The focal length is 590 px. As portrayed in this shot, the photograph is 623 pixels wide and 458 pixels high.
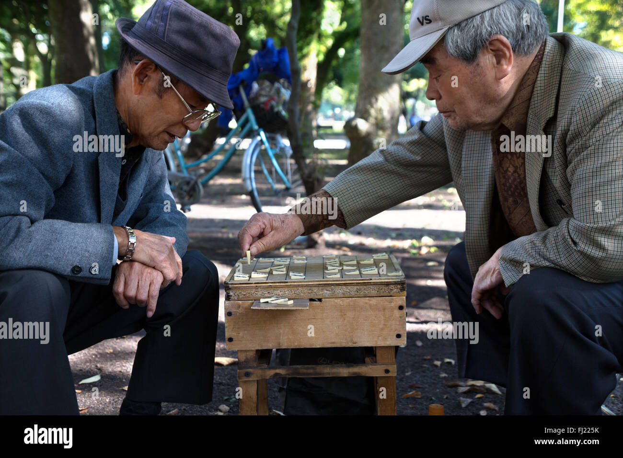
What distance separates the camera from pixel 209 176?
24.0 feet

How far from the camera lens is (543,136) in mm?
2264

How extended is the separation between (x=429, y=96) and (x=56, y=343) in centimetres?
161

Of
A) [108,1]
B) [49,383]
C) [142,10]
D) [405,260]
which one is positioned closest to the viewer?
[49,383]

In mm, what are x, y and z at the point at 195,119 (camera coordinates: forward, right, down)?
(2291, -452, -428)

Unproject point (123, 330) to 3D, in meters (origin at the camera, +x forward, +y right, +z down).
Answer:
(2.36, -0.75, 0.41)

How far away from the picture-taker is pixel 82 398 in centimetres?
297

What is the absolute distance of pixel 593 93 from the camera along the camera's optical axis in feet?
6.78

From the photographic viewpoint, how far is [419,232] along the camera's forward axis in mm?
7191

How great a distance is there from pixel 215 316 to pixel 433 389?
1.39m

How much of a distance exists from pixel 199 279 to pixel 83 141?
689 mm

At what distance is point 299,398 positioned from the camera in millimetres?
2463

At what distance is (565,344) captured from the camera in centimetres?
195

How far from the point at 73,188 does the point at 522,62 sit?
177 cm

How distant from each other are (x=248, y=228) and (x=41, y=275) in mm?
862

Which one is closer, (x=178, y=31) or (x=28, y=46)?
(x=178, y=31)

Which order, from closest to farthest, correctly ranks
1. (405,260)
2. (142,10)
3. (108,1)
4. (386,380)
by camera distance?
(386,380) → (405,260) → (108,1) → (142,10)

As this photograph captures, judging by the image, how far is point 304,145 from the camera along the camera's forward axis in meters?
5.73

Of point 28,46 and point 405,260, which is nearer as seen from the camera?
point 405,260

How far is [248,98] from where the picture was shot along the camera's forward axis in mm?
6824

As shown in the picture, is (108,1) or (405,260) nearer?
(405,260)

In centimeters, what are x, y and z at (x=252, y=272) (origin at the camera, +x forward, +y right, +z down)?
(228, -23, 17)

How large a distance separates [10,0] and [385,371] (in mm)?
14235
